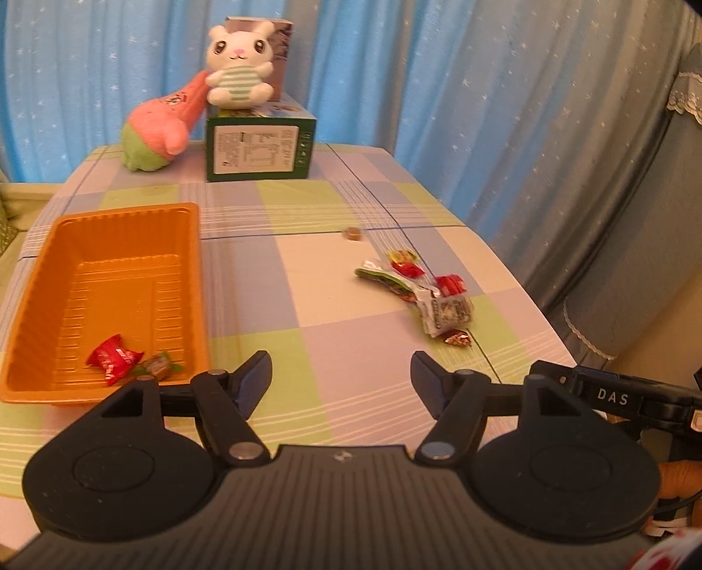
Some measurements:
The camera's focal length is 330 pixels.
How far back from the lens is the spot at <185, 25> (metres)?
Estimated at 0.633 metres.

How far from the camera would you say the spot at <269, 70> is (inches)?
Around 20.1 inches.

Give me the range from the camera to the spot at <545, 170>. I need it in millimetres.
Around 981 millimetres.

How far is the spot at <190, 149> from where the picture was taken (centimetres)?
Roughly 65.6 centimetres.

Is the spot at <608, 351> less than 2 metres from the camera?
yes

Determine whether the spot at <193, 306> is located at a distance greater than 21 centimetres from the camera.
yes

